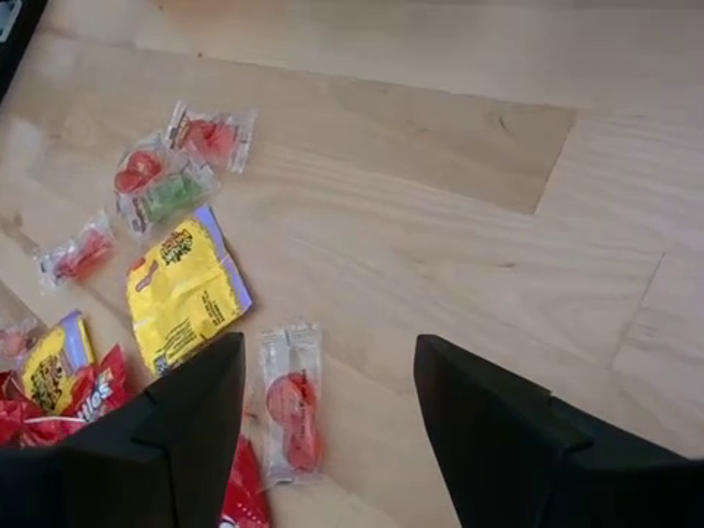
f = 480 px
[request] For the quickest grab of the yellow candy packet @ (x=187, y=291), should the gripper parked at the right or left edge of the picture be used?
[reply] left
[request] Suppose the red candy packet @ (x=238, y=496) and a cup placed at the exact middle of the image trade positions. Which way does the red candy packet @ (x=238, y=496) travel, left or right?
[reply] right
